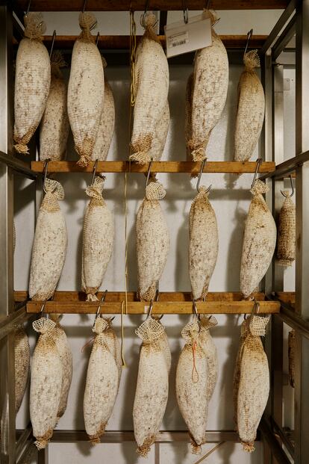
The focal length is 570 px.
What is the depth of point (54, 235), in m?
1.740
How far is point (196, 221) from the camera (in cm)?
174.3
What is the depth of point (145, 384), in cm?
170.5
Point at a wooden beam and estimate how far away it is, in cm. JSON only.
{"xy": [133, 297], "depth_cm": 186.4}
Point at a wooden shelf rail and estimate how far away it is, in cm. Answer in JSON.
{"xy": [142, 307], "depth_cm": 173.4}
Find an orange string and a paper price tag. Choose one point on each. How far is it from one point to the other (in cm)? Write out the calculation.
Orange string: pixel (194, 363), depth ≈ 170.4 cm
Paper price tag: pixel (188, 36), depth ≈ 165.3 cm
Difference in the image plane ≈ 95.3 cm
Depth difference = 170.4 - 165.3 = 5.1 cm
Total distance = sqrt(difference in the image plane^2 + depth difference^2) = sqrt(95.3^2 + 5.1^2) = 95.4 cm
